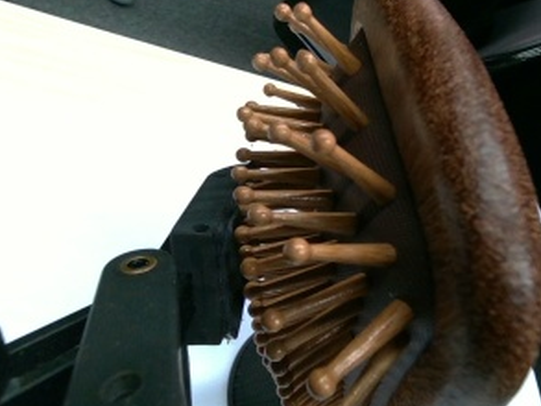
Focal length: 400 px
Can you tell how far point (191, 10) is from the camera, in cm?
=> About 133.8 cm
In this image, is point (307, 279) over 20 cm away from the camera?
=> No
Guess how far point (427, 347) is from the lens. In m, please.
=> About 0.058 m
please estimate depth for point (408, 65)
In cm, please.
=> About 6.3 cm
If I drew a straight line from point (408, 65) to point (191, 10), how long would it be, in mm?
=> About 1442 mm
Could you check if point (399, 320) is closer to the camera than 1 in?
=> No
